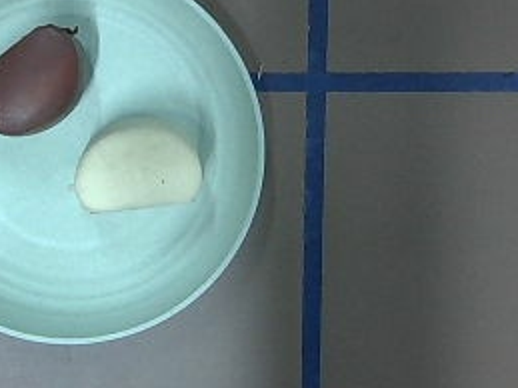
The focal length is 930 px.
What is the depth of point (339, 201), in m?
0.494
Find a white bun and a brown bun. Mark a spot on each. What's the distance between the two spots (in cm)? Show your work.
White bun: pixel (139, 169), depth ≈ 45.1 cm
Brown bun: pixel (29, 85), depth ≈ 44.7 cm
Offset across the image ≈ 6.7 cm
Depth offset = 45.1 − 44.7 = 0.4 cm
Distance = √(offset across the image² + depth offset²) = √(6.7² + 0.4²) = 6.7 cm
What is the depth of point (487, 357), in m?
0.502
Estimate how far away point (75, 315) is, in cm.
48.8
